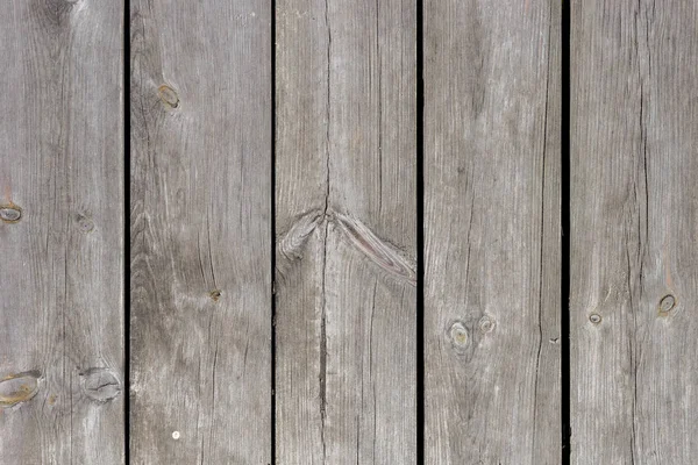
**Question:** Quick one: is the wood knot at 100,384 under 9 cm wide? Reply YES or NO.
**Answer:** YES

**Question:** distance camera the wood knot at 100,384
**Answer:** ~37.5 in

